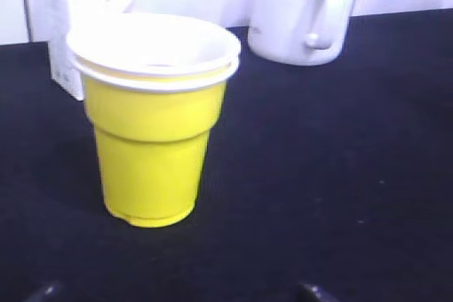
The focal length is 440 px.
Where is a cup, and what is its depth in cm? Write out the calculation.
Pixel: (291, 31)
Edge pixels: (249, 32), (345, 32)
Span in the image = 345 - 249 = 96 px
Physical span ≈ 8.6 cm
Depth = focal length · physical span / span in the image = 440 · 8.6 / 96 = 39.4 cm
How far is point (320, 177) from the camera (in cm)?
25.1
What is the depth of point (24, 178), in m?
0.237
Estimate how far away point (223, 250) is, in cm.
19.8
